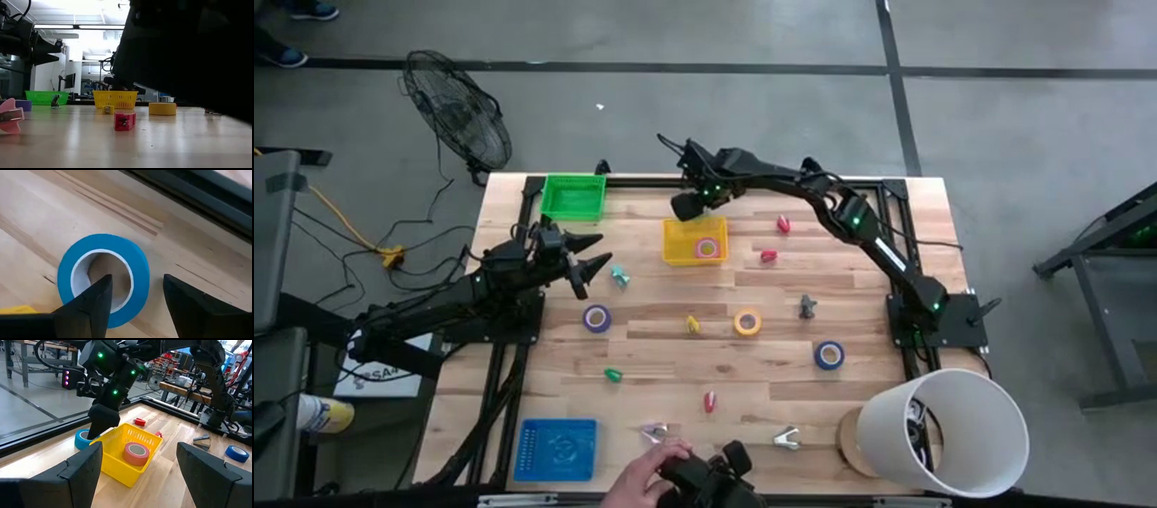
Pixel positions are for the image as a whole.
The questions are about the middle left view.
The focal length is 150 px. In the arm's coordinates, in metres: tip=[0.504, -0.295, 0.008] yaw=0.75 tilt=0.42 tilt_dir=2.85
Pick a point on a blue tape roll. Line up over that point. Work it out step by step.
Blue tape roll: at (141, 274)
Going straight down, the gripper lands at: (139, 279)
Gap right in the image ≈ 0.003 m
Gap up in the image ≈ 0.006 m
Image right, in the arm's axes = (cos(yaw), sin(yaw)) = (cos(0.75), sin(0.75)) = (0.732, 0.682)
Image up, in the arm's axes = (-sin(yaw), cos(yaw)) = (-0.682, 0.732)
Move = gap right × image right + gap up × image up = 0.003 × (0.732, 0.682) + 0.006 × (-0.682, 0.732) = (-0.002, 0.006) m
New position = tip + move = (0.504, -0.295) + (-0.002, 0.006) = (0.502, -0.289) m
Distance to move = √((-0.002)² + 0.006²) = 0.006 m
Lined up before moving (within 0.02 m)? 0.006 < 0.02, so yes
